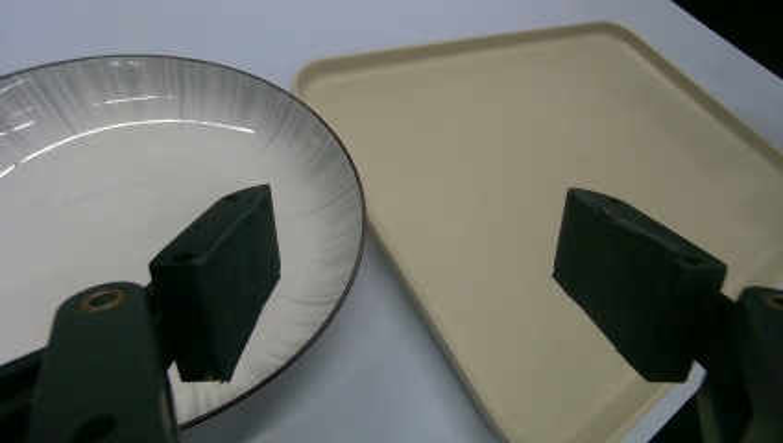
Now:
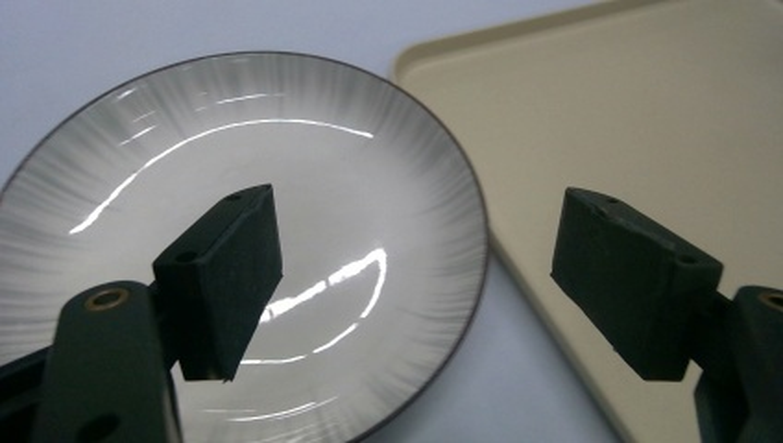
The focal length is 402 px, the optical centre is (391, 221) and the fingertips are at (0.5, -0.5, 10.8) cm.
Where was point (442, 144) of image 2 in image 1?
[332, 149]
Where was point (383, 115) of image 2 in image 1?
[280, 122]
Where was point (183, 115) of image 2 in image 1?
[74, 111]
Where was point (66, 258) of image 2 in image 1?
out of view
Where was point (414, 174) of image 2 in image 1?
[307, 176]
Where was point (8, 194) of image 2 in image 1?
out of view
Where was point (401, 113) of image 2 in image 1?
[297, 120]
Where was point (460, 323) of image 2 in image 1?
[331, 306]
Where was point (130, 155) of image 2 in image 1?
[9, 148]
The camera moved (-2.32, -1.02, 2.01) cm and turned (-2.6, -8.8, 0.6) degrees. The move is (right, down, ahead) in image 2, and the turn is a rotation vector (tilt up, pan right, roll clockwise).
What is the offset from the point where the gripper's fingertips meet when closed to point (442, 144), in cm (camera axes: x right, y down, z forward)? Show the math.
Same point in image 1: (332, 149)
Lens distortion: small
With the camera's turn undone = (332, 149) rotated by (2.6, 8.8, -0.6) degrees = (393, 131)
Parallax in x = 393 - 442 = -49 px
Pixels from centre = 393 - 391 = 2 px
Depth = (focal length · move right - pixels from centre · move ahead) / parallax = (402 · (-2.32) - 2 · 2.01) / (-49) = (-932.64 - 4.02) / (-49) = -936.66 / (-49) = 19.1 cm
Right of the camera = (x - centre x) · depth / focal length = (442 - 391) · 19.1 / 402 = 2.4 cm
Down from the camera = (y - centre y) · depth / focal length = (144 - 221) · 19.1 / 402 = -3.7 cm
Offset = (right, down, depth) - fingertips = (2.4, -3.7, 19.1) - (0.5, -0.5, 10.8) = (1.9, -3.2, 8.3) cm
Between the fingers? no
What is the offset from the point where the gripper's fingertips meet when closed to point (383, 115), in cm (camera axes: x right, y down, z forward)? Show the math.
Same point in image 1: (280, 122)
Lens distortion: small
With the camera's turn undone = (280, 122) rotated by (2.6, 8.8, -0.6) degrees = (342, 107)
Parallax in x = 342 - 383 = -41 px
Pixels from centre = 342 - 391 = -49 px
Depth = (focal length · move right - pixels from centre · move ahead) / parallax = (402 · (-2.32) - (-49) · 2.01) / (-41) = (-932.64 - (-98.49)) / (-41) = -834.15 / (-41) = 20.3 cm
Right of the camera = (x - centre x) · depth / focal length = (383 - 391) · 20.3 / 402 = -0.4 cm
Down from the camera = (y - centre y) · depth / focal length = (115 - 221) · 20.3 / 402 = -5.4 cm
Offset = (right, down, depth) - fingertips = (-0.4, -5.4, 20.3) - (0.5, -0.5, 10.8) = (-0.9, -4.9, 9.5) cm
Between the fingers? no
